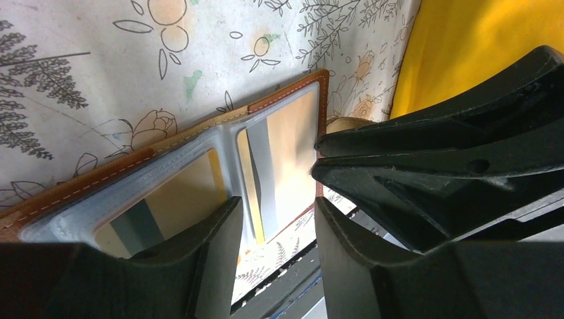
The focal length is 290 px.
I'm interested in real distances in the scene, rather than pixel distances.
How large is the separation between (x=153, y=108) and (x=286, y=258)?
0.18 metres

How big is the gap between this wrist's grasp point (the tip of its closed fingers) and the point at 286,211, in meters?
0.05

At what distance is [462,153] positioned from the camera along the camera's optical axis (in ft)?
0.41

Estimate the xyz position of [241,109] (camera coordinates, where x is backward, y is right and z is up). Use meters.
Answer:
(-0.130, -0.019, 0.024)

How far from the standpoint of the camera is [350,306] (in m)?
0.07

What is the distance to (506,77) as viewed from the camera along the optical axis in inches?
5.42

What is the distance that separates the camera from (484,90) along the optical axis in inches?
5.59

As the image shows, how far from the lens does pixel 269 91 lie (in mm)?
140

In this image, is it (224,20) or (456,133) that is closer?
(224,20)

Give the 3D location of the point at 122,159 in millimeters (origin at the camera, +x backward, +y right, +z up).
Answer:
(-103, -58, 1)

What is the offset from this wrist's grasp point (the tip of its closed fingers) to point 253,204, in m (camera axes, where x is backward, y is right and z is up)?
(-0.012, -0.015, -0.005)

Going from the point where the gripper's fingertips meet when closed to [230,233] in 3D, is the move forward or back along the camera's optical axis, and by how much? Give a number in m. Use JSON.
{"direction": "back", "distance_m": 0.040}

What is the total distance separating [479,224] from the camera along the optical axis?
0.13 metres

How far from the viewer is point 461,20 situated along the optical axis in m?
0.18

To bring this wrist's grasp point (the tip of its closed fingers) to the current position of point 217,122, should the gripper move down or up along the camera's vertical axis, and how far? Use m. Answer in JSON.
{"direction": "up", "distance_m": 0.036}

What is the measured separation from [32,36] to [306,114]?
0.12 metres

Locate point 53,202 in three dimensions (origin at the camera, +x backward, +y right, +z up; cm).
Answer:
(-9.1, -7.4, -1.3)

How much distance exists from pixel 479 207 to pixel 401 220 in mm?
39

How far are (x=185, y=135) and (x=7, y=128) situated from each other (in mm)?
53

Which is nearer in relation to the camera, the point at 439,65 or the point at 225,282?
the point at 225,282

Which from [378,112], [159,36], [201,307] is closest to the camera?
[201,307]

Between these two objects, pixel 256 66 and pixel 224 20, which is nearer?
pixel 224 20

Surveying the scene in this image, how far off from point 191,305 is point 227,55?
0.09 metres

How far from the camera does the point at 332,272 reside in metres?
0.09

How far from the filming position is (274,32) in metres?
0.13

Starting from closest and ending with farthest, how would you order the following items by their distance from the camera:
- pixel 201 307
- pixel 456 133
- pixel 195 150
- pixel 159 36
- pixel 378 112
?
1. pixel 201 307
2. pixel 159 36
3. pixel 195 150
4. pixel 456 133
5. pixel 378 112

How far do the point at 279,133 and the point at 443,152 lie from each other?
0.259ft
